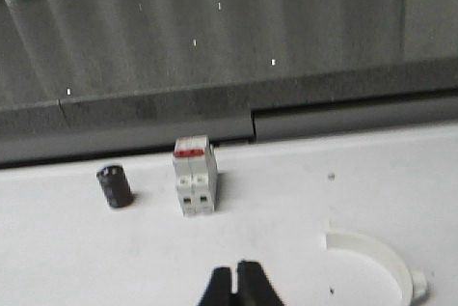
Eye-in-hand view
(1) Which way would a fan aimed from the white breaker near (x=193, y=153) at the black cylinder near (x=112, y=177) push the air, left or right as seen by the camera?
Solution: Left
(2) Tap the black cylinder near (x=112, y=177) on its left side, camera view. Does the black cylinder near (x=112, y=177) end up closer or farther, relative to the white breaker?
Solution: Closer
